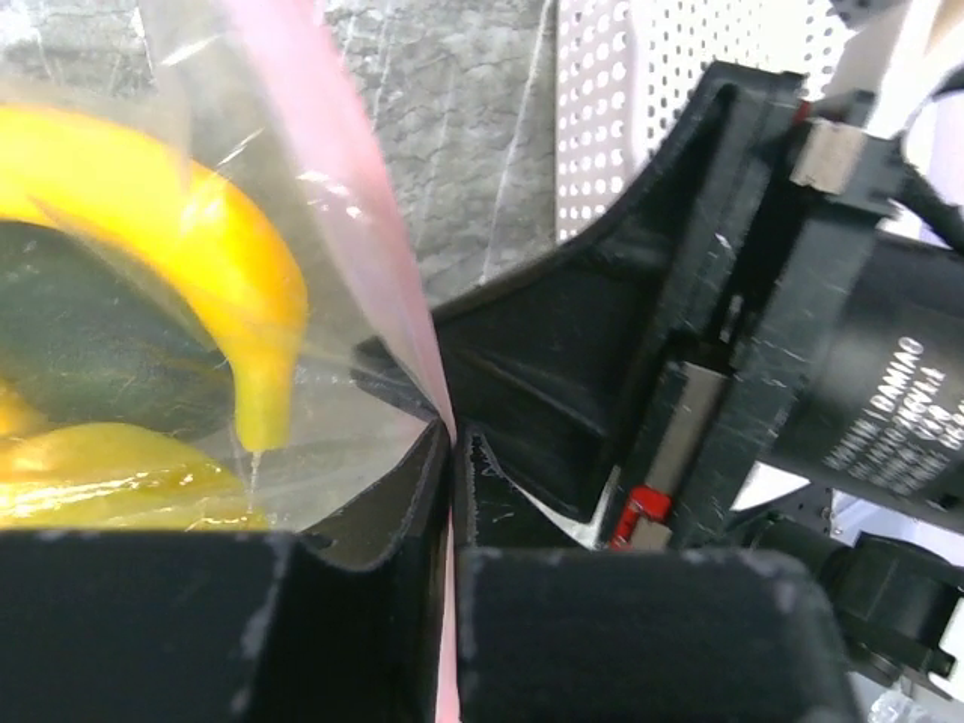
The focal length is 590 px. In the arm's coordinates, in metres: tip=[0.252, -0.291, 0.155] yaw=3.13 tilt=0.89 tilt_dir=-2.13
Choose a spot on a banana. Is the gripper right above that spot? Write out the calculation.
Banana: at (92, 172)
Spot straight below the gripper: (424, 420)
Offset right in the image ≈ -0.074 m
Offset up in the image ≈ 0.067 m
Image right, in the arm's axes = (cos(yaw), sin(yaw)) = (cos(3.13), sin(3.13)) = (-1.000, 0.012)
Image up, in the arm's axes = (-sin(yaw), cos(yaw)) = (-0.012, -1.000)
Move = offset right × image right + offset up × image up = -0.074 × (-1.000, 0.012) + 0.067 × (-0.012, -1.000) = (0.073, -0.068) m
Target = tip + move = (0.252, -0.291) + (0.073, -0.068) = (0.325, -0.359) m
Length of the move = √(0.073² + (-0.068)²) = 0.100 m
Lined up (within 0.02 m)? 0.100 ≥ 0.02, so no
